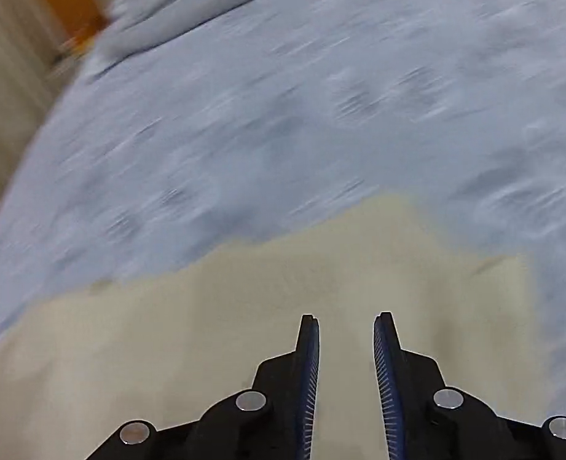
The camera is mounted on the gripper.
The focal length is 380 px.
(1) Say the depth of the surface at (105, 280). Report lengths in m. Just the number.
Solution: 0.372
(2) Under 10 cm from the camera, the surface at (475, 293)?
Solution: no
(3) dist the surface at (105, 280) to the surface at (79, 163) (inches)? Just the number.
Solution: 12.6
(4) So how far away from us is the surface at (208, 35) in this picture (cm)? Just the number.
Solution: 70.9
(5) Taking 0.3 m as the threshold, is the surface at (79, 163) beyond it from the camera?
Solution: yes
